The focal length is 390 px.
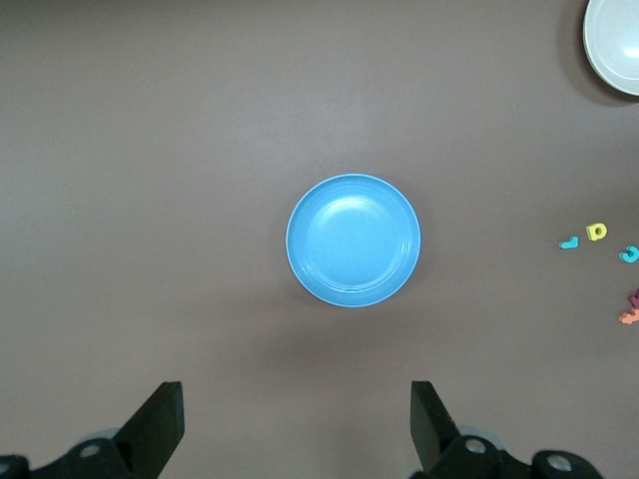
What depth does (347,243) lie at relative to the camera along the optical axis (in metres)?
0.586

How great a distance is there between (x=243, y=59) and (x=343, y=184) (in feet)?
0.760

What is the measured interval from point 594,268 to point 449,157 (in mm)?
289

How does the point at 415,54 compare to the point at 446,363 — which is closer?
the point at 415,54

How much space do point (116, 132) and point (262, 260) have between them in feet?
0.943

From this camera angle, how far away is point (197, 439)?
0.631m

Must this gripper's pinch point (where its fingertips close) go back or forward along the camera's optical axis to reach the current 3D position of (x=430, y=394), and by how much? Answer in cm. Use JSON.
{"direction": "back", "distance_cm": 2.8}

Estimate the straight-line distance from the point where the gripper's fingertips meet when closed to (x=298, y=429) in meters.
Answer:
0.524

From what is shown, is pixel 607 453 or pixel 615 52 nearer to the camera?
pixel 615 52

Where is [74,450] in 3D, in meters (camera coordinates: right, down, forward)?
(-0.067, 0.056, 0.104)

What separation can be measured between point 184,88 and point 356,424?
23.07 inches

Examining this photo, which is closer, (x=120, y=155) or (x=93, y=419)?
(x=120, y=155)

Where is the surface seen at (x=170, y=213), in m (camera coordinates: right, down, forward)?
(-0.231, -0.047, 0.584)

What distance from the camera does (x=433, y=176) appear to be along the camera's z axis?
58.0cm

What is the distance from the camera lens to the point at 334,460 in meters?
0.636

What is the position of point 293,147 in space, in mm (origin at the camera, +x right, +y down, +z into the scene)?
(-44, -143, 573)

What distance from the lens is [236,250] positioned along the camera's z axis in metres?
0.592

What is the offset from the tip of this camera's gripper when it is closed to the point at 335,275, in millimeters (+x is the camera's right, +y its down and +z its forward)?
(31, -13, 426)

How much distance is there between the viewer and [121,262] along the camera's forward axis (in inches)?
23.36

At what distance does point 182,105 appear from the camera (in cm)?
56.4

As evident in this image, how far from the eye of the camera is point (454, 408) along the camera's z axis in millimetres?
625

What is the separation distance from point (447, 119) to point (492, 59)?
0.346 feet

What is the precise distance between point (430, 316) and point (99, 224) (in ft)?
1.740

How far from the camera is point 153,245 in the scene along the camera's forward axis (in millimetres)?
590

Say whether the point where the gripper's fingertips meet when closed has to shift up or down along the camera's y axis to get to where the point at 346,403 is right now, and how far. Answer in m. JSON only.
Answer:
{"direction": "down", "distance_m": 0.196}
